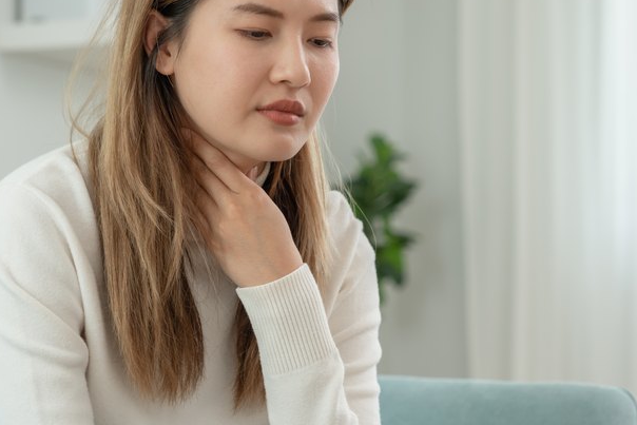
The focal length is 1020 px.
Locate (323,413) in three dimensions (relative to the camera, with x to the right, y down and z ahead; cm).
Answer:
(1, 23, 117)

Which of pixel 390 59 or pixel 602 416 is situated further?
pixel 390 59

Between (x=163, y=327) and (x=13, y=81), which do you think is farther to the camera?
(x=13, y=81)

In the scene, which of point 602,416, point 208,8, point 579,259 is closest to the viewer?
point 208,8

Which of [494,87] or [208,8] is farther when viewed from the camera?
[494,87]

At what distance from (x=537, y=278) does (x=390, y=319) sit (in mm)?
680

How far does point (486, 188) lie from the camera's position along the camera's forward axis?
364 centimetres

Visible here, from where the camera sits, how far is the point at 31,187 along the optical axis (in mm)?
1114

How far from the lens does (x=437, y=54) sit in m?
3.83

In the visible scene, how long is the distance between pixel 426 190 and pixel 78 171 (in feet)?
9.07

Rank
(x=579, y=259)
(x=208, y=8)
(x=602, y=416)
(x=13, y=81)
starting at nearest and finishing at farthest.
1. (x=208, y=8)
2. (x=602, y=416)
3. (x=13, y=81)
4. (x=579, y=259)

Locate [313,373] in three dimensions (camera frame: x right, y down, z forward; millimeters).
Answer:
(-5, 185, 1172)

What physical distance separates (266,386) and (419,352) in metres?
2.77

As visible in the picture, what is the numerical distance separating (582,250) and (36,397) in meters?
2.69

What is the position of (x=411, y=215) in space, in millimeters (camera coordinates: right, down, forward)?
(355, 12, 3870)

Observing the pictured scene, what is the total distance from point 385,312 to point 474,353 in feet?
1.44

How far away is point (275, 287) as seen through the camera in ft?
3.89

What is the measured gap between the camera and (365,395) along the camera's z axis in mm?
1324

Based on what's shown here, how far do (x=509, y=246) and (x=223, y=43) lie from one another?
262cm

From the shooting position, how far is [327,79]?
1.20m

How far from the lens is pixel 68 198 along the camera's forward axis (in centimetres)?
115

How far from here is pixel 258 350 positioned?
123 centimetres

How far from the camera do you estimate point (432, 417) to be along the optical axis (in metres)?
1.53
